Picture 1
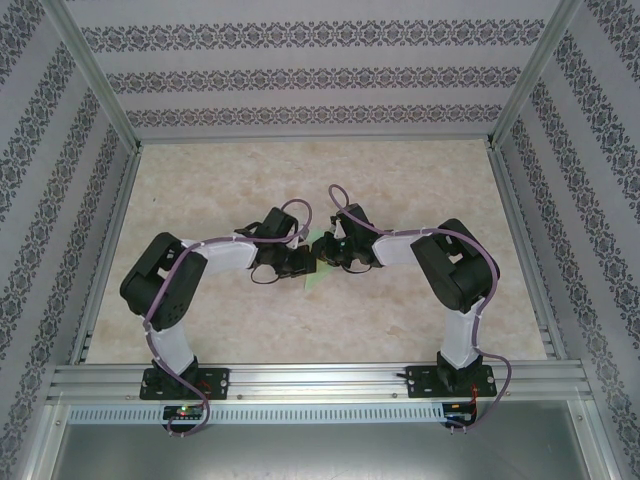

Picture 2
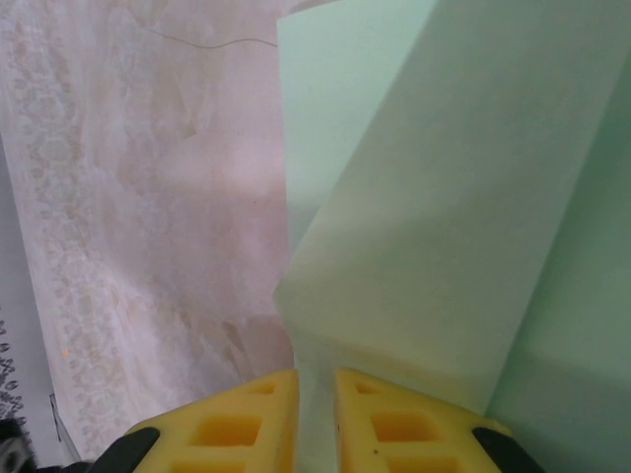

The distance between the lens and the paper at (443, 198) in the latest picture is 7 cm.
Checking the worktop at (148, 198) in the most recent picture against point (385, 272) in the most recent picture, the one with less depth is point (385, 272) in the most recent picture.
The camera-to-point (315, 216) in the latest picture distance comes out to 9 cm.
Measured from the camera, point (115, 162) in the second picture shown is 18 cm away.
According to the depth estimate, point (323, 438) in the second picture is 10 cm from the camera.
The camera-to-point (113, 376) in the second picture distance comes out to 27 cm.
